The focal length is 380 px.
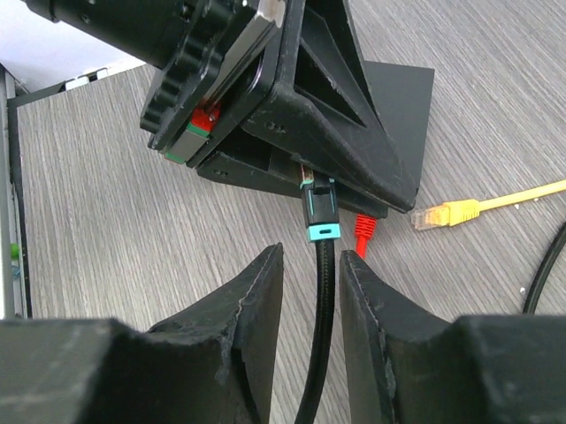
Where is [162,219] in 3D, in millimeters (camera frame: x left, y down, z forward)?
(83, 5, 272)

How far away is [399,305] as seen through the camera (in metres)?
0.087

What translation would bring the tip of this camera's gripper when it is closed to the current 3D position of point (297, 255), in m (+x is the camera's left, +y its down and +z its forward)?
(0.000, 0.011, 0.097)

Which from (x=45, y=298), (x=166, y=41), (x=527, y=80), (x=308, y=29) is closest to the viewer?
(x=166, y=41)

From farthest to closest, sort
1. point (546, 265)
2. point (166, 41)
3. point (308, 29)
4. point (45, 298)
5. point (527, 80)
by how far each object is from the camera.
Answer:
1. point (527, 80)
2. point (45, 298)
3. point (546, 265)
4. point (308, 29)
5. point (166, 41)

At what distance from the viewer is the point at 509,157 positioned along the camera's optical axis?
25.4 centimetres

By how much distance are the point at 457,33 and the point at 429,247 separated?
0.645 ft

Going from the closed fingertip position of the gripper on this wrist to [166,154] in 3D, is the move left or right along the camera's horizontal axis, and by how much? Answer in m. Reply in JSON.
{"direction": "left", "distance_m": 0.050}

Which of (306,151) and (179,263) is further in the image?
(179,263)

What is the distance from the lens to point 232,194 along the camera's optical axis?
0.272 meters

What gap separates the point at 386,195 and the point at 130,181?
0.205m

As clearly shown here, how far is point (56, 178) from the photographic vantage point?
0.986 feet

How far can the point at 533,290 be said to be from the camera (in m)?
0.209

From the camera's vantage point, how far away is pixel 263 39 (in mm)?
99

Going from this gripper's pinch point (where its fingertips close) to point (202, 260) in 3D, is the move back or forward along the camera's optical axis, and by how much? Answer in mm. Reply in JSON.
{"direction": "forward", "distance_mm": 105}

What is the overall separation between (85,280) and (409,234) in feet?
0.702

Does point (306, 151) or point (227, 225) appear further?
point (227, 225)

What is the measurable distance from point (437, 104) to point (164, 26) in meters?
0.228

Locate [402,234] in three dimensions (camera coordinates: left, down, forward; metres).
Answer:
(-0.078, 0.015, 0.241)

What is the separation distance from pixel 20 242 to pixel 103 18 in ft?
0.761

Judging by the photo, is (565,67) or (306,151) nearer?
(306,151)

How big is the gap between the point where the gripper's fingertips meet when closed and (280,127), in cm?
5.5

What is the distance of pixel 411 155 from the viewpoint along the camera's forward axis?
0.237m

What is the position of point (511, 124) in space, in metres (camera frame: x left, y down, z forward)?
(-0.167, -0.064, 0.265)

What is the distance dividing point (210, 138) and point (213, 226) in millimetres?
141

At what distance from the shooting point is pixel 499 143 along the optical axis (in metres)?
0.260

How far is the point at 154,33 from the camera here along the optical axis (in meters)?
0.116
